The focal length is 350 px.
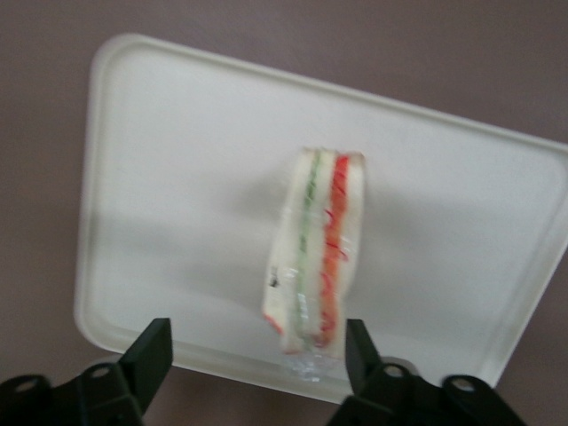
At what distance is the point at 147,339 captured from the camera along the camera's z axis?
0.13 m

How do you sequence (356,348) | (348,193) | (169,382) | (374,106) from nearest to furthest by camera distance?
(356,348)
(348,193)
(374,106)
(169,382)

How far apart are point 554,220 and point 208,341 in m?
0.31

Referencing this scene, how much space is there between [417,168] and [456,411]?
202 mm

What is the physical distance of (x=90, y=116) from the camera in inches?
10.40

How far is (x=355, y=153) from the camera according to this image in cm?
25.8

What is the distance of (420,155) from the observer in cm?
26.1

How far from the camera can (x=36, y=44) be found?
25.2cm

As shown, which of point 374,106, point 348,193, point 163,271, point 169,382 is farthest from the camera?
point 169,382

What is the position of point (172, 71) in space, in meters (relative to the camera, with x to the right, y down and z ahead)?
(-0.083, -0.107, 0.251)

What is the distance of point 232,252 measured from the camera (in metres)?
0.29

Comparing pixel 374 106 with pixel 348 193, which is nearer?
pixel 348 193

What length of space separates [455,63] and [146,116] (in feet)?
0.75

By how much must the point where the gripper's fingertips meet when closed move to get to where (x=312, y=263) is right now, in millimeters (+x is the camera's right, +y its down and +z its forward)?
(30, -21, 73)

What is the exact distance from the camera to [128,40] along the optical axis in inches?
9.75

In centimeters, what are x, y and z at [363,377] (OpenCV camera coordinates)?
(2.6, 5.4, 11.6)

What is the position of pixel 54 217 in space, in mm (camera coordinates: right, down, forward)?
(-196, 0, 289)

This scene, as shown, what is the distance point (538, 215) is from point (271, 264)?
0.704 feet

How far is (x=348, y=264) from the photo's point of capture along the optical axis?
0.24 meters

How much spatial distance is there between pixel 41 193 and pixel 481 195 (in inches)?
14.03

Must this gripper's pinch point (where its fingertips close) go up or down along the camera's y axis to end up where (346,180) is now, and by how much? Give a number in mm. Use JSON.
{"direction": "up", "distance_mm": 77}

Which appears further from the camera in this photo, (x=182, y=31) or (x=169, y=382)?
(x=169, y=382)

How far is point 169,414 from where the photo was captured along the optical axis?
342mm

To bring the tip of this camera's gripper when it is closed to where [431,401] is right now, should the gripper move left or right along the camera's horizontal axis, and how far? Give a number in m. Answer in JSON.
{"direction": "right", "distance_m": 0.055}

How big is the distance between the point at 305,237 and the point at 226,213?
3.06 inches

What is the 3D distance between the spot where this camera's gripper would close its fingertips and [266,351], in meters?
0.17

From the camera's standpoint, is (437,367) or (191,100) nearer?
(191,100)
